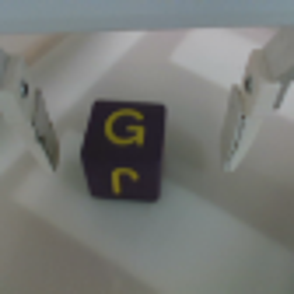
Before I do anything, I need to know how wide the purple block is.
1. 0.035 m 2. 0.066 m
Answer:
1
